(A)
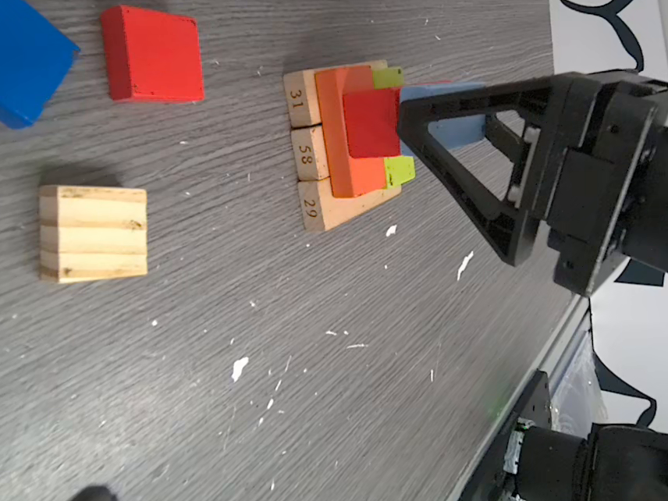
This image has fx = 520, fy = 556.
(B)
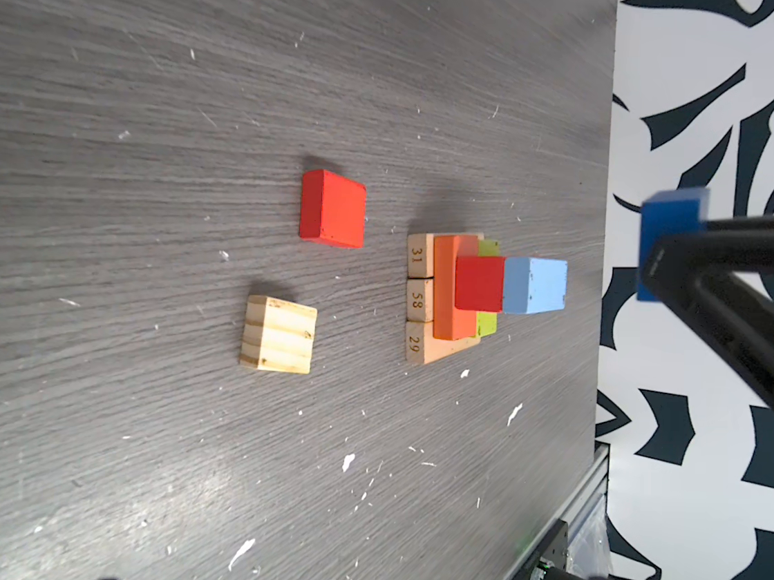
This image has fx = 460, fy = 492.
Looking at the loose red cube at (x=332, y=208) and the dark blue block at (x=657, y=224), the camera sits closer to the dark blue block.
